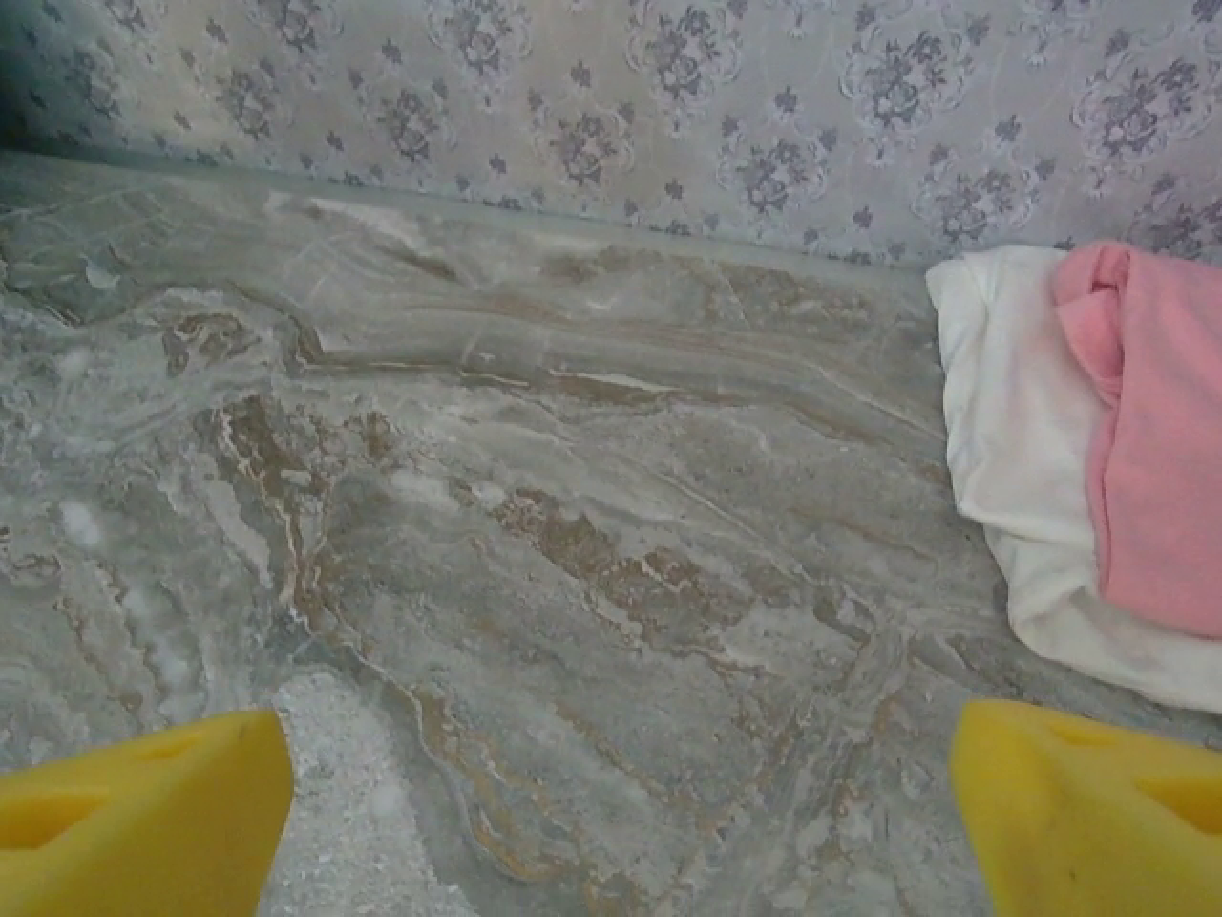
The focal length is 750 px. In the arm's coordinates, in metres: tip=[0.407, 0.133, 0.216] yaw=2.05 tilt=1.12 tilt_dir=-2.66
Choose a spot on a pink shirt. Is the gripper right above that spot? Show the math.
Pink shirt: pixel (1165, 442)
Where the gripper would land: below the picture
Offset right in the picture ~ 0.242 m
Offset up in the picture ~ 0.177 m
Picture right, in the arm's axes = (cos(yaw), sin(yaw)) = (cos(2.05), sin(2.05)) = (-0.461, 0.887)
Picture up, in the arm's axes = (-sin(yaw), cos(yaw)) = (-0.887, -0.461)
Move = offset right * picture right + offset up * picture up = 0.242 * (-0.461, 0.887) + 0.177 * (-0.887, -0.461) = (-0.269, 0.133) m
New position = tip + move = (0.407, 0.133) + (-0.269, 0.133) = (0.138, 0.266) m
Distance to move = sqrt((-0.269)**2 + 0.133**2) = 0.300 m
Lined up (within 0.02 m)? 0.300 >= 0.02, so no
